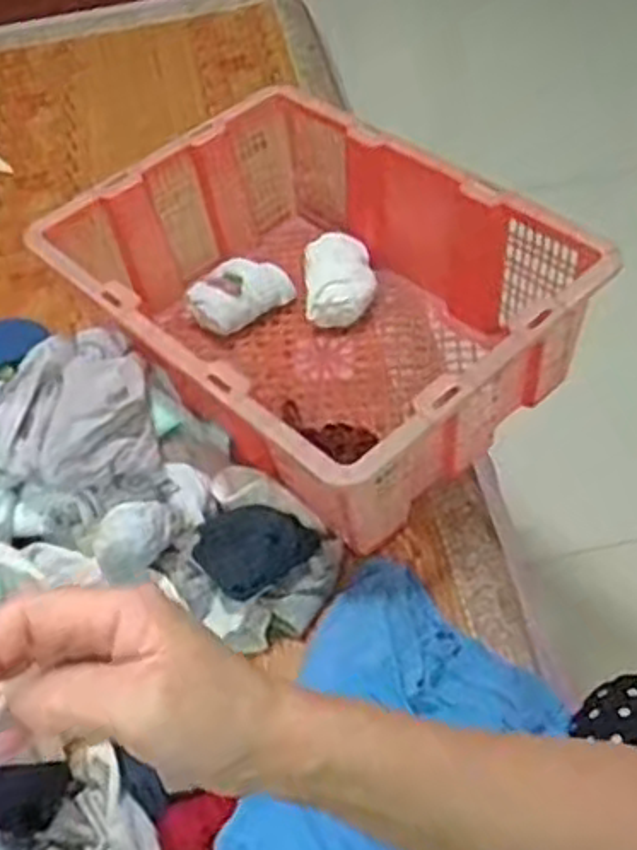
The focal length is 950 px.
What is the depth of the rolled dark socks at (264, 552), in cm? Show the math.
Edges: (213, 584), (296, 517)
Physical span: about 8.7 cm
Apparent span = sqrt((296 - 213)^2 + (584 - 517)^2) = 107 px
Depth = focal length * physical span / apparent span = 950 * 8.7 / 107 = 77.2 cm
